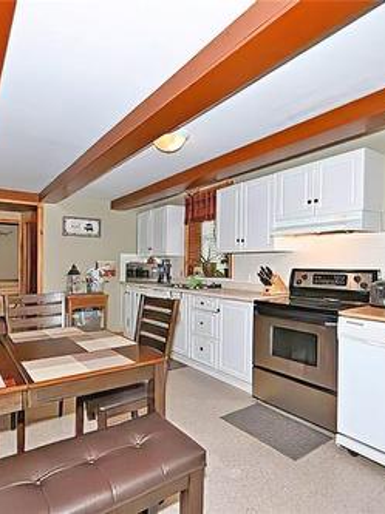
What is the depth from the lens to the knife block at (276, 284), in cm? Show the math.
Opposite edges: (263, 290), (288, 290)
True span across the view: about 26.3 cm
Span in pixels = 288 - 263 = 25 px
Focal length: about 340 px
Distance from the camera = focal length * true span / span in pixels = 340 * 26.3 / 25 = 357.7 cm
